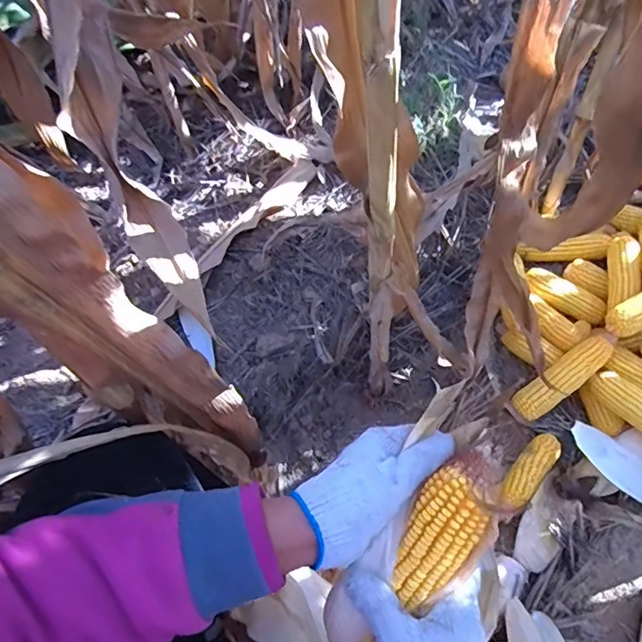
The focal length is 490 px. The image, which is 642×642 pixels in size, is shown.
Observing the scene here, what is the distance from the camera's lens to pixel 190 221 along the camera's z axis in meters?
1.069

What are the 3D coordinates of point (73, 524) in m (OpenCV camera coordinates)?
(-0.158, 0.131, 0.319)

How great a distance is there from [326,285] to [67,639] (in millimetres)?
723

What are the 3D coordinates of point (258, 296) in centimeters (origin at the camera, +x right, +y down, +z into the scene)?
(-12.1, -4.6, 97.3)

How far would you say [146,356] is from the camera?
36.0 centimetres

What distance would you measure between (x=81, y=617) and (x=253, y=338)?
643 millimetres

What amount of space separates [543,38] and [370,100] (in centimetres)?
17.3

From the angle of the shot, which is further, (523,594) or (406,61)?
(406,61)

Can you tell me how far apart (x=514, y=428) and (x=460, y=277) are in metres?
0.336

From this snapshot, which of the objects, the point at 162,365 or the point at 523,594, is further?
the point at 523,594

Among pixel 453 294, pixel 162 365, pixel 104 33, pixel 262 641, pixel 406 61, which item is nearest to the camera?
pixel 162 365

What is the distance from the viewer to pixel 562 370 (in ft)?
2.676

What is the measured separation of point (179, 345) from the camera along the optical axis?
0.381 meters

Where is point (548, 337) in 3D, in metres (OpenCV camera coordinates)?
(0.413, 0.031, 0.869)

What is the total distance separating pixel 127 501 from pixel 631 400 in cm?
76.7

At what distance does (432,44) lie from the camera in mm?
1273

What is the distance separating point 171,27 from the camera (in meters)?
0.444

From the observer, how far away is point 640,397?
30.06 inches

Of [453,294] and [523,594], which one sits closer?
[523,594]

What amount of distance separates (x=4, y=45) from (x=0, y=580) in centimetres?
96.9

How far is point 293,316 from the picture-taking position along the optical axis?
0.935 meters

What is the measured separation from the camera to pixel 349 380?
2.956 feet

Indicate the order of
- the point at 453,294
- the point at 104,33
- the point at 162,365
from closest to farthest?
1. the point at 162,365
2. the point at 104,33
3. the point at 453,294
